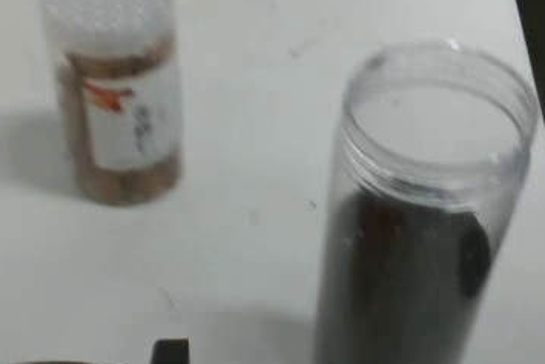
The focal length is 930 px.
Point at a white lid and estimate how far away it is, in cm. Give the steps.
Position in the image: (108, 0)
Opposite edges: (42, 3), (172, 3)
Size in pixels = 172 − 42 = 130 px
Actual size ≈ 5.9 cm
Distance from the camera = focal length × actual size / size in pixels = 930 × 5.9 / 130 = 42.2 cm
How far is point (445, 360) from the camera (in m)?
0.364
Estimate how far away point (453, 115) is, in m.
0.310
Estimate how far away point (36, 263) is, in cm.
47.8
